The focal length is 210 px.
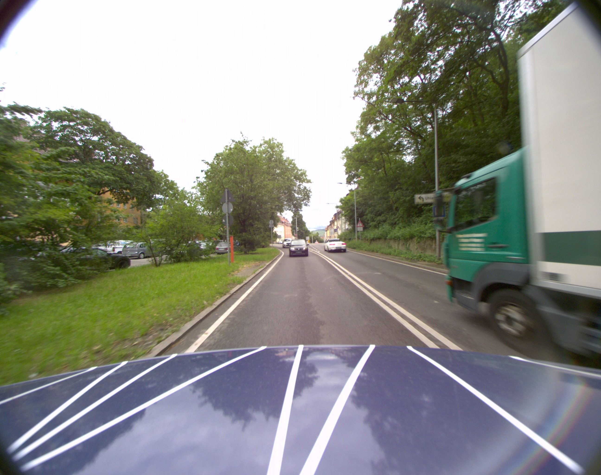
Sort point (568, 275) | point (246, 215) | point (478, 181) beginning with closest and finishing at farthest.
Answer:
point (568, 275) < point (478, 181) < point (246, 215)

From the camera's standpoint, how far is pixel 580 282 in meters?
1.92

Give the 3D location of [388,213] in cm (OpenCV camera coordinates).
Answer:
(1056, -327, 2575)

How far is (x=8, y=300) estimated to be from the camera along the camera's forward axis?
4318mm

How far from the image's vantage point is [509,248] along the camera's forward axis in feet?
8.64

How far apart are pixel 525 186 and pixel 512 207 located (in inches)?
10.9

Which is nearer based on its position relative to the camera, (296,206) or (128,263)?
(128,263)

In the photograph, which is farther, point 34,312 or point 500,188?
point 34,312

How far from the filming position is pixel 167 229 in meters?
13.2

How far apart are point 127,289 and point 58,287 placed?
1.56 metres

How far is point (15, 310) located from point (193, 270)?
4.88 meters

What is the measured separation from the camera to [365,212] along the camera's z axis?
1145 inches

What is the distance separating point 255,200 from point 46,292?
49.9 ft

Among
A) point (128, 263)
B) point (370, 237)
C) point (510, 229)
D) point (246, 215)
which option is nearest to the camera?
point (510, 229)

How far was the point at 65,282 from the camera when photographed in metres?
6.26

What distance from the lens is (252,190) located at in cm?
1879

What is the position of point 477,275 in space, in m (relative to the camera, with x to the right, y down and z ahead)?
(6.21, 1.27, 7.46)

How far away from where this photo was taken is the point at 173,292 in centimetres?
621

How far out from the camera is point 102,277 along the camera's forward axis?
9.21 metres

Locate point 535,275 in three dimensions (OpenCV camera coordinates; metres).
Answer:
(2.55, 0.39, 2.31)

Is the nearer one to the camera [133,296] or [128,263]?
[133,296]

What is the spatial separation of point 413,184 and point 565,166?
16434mm

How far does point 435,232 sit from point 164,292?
13183mm
